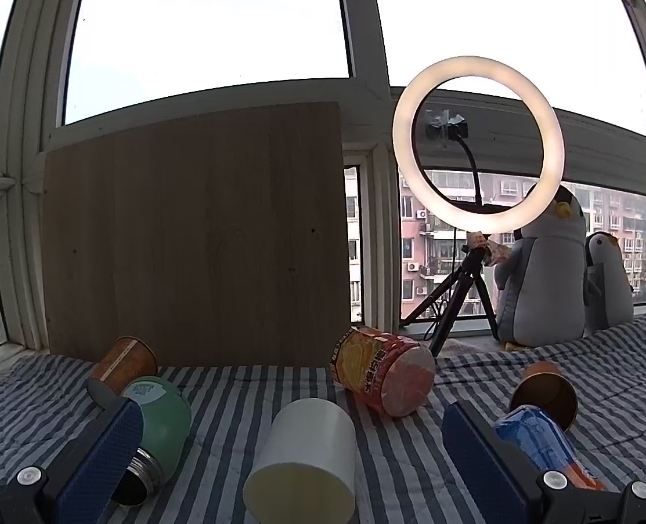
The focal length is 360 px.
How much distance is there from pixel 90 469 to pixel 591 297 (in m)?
0.74

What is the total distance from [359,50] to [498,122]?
0.26 meters

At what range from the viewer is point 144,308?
50.7 centimetres

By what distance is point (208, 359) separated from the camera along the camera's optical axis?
1.659 ft

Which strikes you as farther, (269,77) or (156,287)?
(269,77)

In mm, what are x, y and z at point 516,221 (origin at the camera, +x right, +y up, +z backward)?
(266, 61, -438)

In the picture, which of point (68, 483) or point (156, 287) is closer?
point (68, 483)

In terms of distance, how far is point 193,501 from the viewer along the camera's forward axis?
0.720 feet

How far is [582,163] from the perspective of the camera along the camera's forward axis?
0.56 metres

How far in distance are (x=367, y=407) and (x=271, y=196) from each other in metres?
0.32

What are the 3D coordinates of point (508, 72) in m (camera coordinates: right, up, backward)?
(0.236, 0.242, -0.362)

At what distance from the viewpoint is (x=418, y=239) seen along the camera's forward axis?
60.9 cm

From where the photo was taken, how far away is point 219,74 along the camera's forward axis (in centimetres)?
55.8

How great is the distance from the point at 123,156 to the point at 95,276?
0.21 metres

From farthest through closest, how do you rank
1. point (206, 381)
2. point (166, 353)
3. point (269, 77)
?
point (269, 77), point (166, 353), point (206, 381)

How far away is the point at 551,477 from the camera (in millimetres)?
58

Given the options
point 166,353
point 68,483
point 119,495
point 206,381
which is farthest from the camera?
point 166,353

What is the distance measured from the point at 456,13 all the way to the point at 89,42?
753 mm

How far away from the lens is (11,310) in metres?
0.53

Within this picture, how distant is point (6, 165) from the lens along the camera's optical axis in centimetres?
49.8

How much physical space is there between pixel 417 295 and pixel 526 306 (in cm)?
20.0

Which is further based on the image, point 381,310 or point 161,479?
point 381,310

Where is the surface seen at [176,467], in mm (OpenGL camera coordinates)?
(-121, -171, -246)
